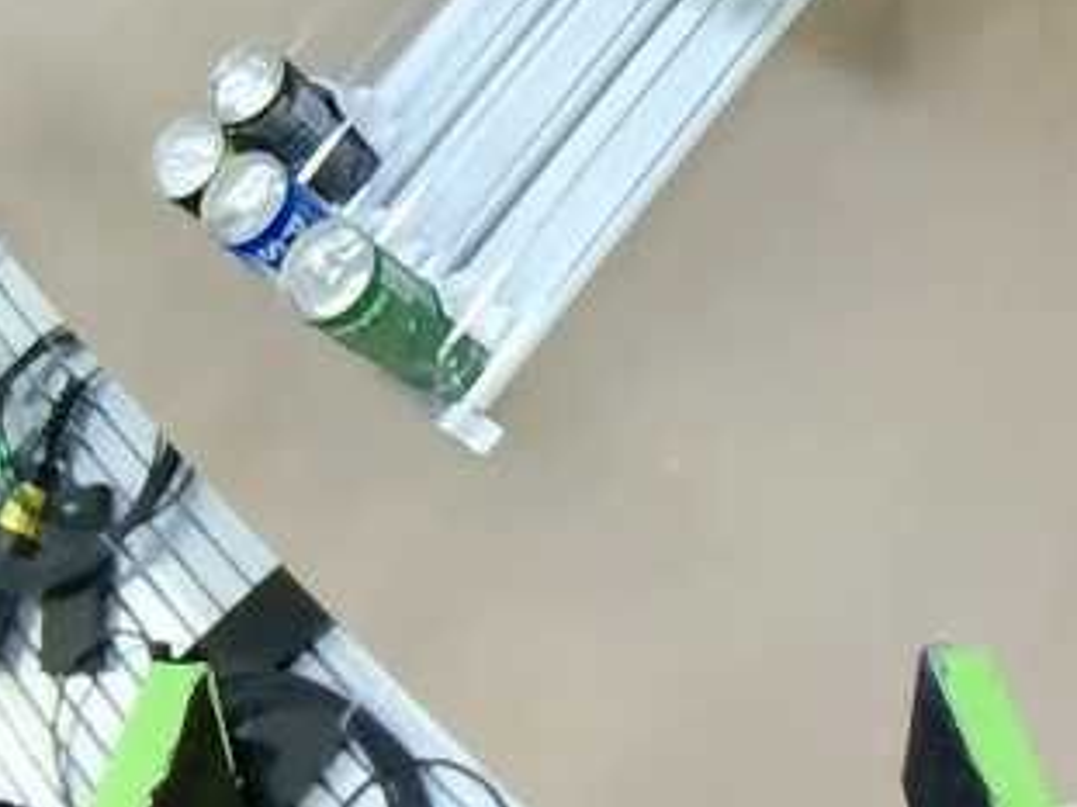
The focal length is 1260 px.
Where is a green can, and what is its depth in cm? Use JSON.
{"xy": [344, 282], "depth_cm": 58.2}
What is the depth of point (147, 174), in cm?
86.8
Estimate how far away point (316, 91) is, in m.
0.706
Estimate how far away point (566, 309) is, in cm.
70.0
